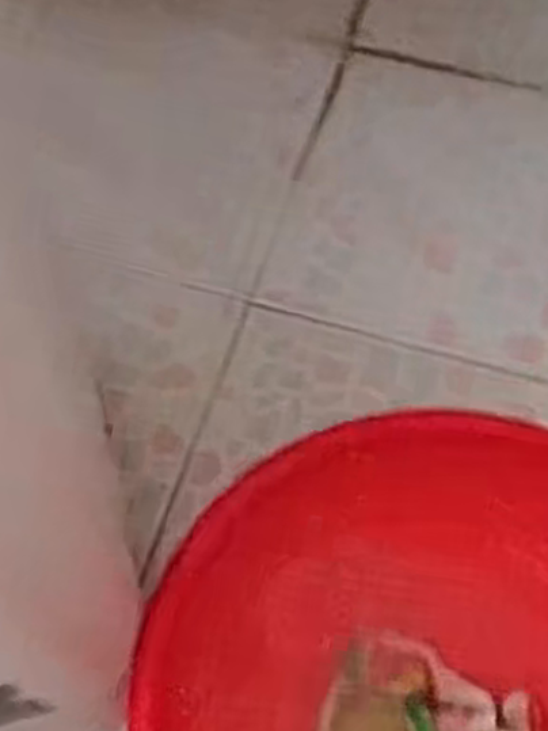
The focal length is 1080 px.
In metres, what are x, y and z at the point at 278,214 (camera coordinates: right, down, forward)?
(0.003, -0.130, 0.942)

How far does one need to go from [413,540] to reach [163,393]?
0.236 metres

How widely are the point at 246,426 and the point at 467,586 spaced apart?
0.711 feet

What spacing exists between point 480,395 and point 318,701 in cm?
28.7

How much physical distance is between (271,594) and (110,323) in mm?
275

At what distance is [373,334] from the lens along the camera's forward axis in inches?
35.33

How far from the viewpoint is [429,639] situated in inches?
29.53

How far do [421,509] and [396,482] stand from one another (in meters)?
0.026

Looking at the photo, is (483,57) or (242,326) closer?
(242,326)

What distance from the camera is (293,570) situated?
72.6cm

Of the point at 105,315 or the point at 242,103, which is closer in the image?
the point at 105,315

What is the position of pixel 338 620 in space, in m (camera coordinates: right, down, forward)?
(0.044, 0.176, 0.739)

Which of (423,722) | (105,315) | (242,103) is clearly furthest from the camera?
(242,103)

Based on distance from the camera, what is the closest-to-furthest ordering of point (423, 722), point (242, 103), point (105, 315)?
1. point (423, 722)
2. point (105, 315)
3. point (242, 103)

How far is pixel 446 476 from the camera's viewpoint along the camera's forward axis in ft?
2.447

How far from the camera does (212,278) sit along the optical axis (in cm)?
90.6

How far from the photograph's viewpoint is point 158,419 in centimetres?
84.9

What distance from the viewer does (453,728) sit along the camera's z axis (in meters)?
0.701

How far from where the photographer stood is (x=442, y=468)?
0.745 metres

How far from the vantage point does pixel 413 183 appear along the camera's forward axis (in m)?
0.965

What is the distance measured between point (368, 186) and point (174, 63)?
0.675 ft

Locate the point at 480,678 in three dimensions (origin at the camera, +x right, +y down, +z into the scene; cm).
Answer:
(14.2, 21.6, 74.1)
